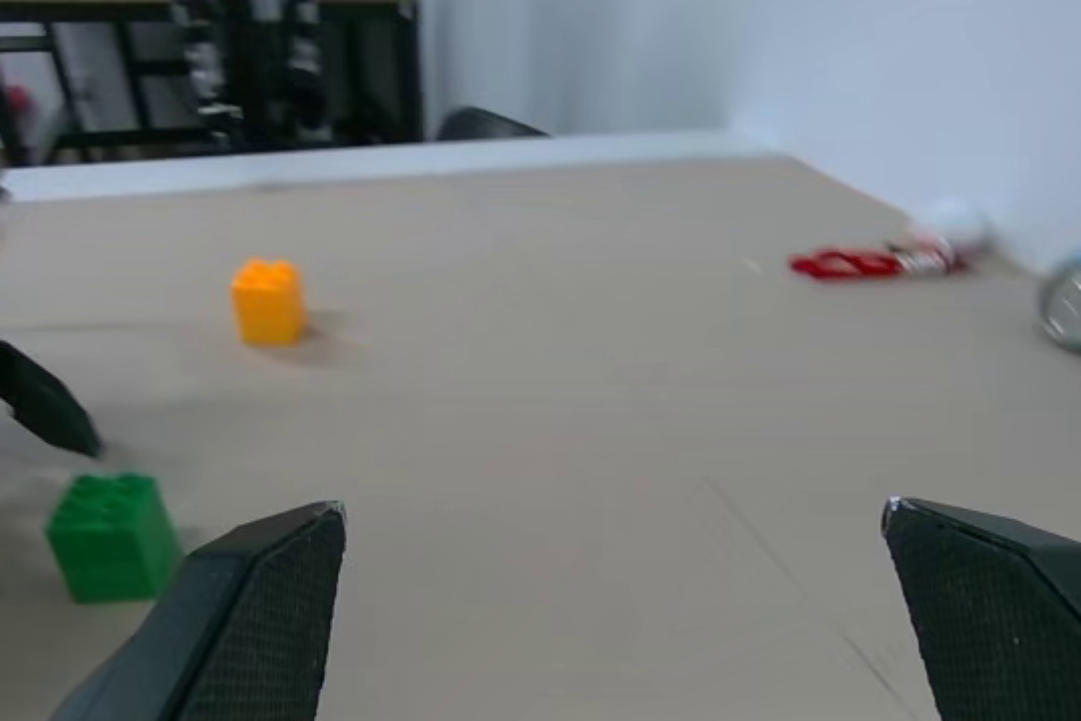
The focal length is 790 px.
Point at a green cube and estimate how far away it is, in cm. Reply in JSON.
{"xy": [113, 539], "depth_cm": 27.7}
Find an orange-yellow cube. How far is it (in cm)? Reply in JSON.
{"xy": [267, 285], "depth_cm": 43.9}
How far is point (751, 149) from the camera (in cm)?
86.3
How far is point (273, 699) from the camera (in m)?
0.075
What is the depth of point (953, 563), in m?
0.085
